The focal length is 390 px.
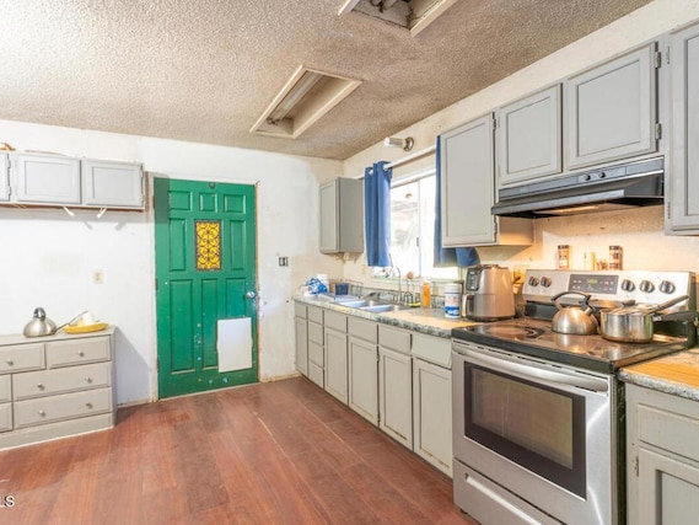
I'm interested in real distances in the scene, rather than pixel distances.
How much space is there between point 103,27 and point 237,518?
2.59 meters

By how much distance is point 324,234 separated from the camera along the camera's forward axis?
4386 mm

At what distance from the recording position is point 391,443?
9.12ft

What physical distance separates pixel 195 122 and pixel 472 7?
7.99 feet

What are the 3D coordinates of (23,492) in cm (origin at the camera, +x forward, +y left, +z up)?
(230, 189, -134)

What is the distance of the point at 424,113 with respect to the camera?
10.5 ft

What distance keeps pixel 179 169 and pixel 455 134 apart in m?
2.71

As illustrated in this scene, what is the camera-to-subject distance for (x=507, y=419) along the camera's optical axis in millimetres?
1771

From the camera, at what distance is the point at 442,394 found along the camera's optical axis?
7.25 ft

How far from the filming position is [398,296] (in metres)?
3.59

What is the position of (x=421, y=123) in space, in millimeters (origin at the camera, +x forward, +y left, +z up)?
(3362, -626, 1194)

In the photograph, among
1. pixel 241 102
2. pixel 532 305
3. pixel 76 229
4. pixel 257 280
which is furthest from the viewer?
pixel 257 280

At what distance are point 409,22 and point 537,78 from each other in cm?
93

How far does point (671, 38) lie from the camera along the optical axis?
1530 millimetres

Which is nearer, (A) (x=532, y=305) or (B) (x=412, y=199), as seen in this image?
(A) (x=532, y=305)

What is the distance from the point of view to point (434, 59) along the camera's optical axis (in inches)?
91.5

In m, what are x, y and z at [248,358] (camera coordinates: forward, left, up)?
(4.16, 1.06, -1.02)

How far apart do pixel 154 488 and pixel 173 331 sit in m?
1.77

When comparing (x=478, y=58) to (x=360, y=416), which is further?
(x=360, y=416)

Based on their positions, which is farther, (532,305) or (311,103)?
(311,103)

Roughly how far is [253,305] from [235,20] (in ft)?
9.31

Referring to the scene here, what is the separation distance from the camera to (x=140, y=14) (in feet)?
6.23

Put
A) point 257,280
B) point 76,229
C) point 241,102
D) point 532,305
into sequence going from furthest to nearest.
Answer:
point 257,280
point 76,229
point 241,102
point 532,305
